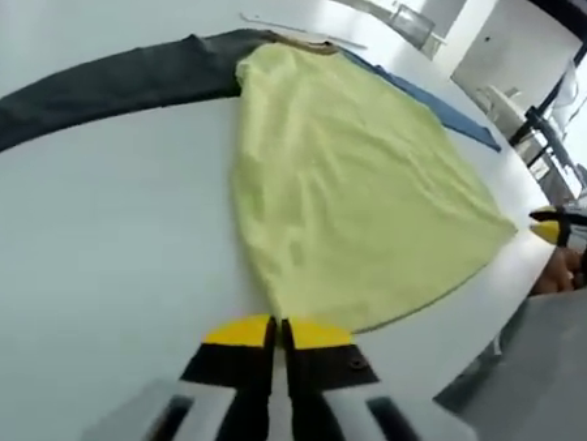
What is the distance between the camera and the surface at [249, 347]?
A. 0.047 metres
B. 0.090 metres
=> B
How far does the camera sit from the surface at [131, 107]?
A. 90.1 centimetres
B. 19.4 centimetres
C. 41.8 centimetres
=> B
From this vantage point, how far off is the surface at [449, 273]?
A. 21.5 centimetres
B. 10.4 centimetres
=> A
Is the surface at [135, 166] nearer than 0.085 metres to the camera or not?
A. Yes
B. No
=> B
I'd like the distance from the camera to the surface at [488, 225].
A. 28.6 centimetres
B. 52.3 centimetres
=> A
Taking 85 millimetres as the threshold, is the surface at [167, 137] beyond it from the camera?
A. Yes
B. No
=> A
